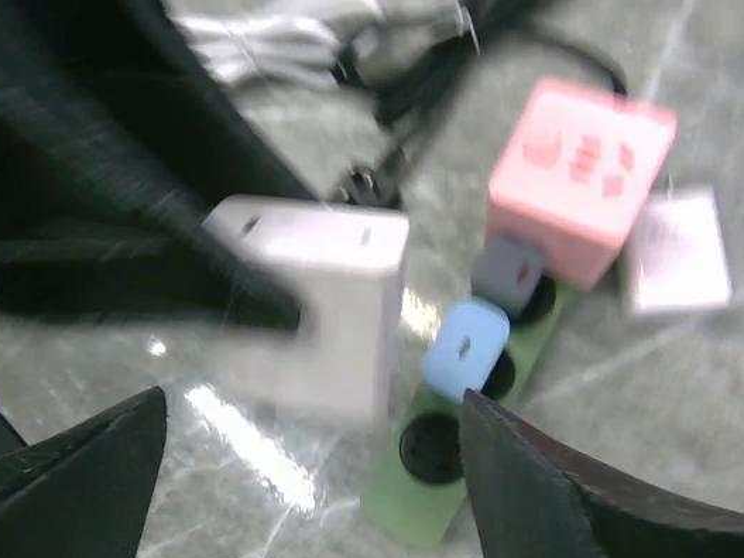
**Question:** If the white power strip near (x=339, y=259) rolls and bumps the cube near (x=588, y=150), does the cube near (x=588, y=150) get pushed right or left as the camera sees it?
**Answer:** Right.

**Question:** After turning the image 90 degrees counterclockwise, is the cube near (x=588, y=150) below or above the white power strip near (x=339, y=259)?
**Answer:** Above.

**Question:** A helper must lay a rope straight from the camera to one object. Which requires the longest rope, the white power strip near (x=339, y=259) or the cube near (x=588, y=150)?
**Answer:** The cube.

